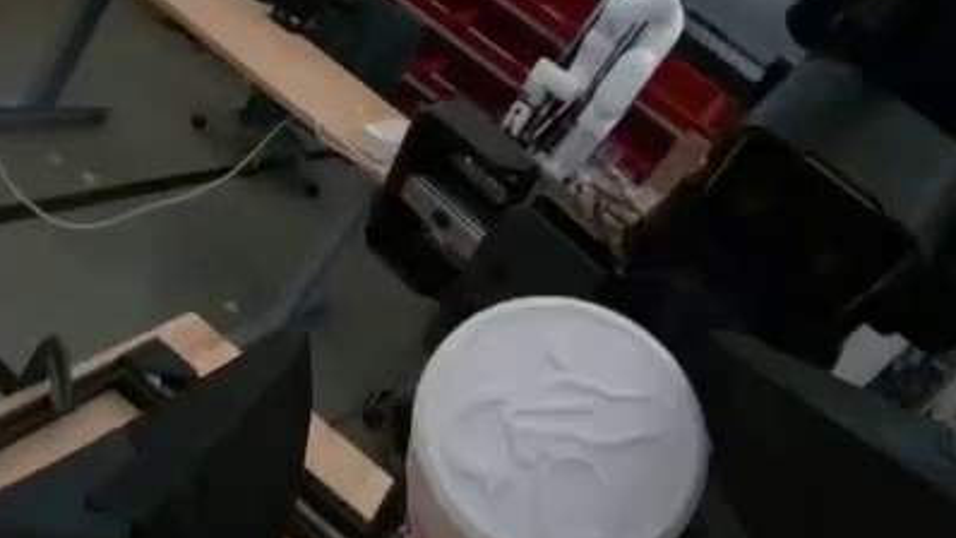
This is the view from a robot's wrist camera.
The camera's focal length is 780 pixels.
In this image, the depth of the white cap is roughly 0.11 m.
